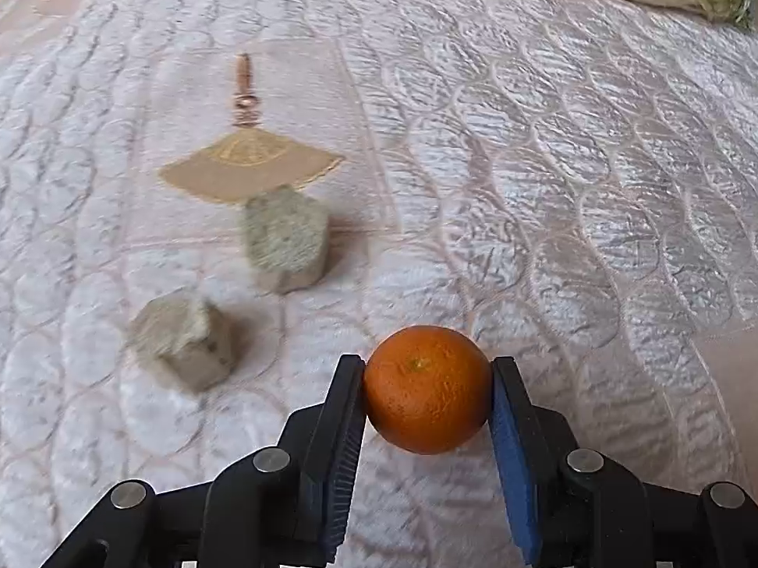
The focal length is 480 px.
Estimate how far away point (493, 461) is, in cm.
12.7
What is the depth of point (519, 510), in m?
0.075
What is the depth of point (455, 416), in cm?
10.4
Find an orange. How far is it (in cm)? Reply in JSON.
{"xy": [428, 380], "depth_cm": 10.4}
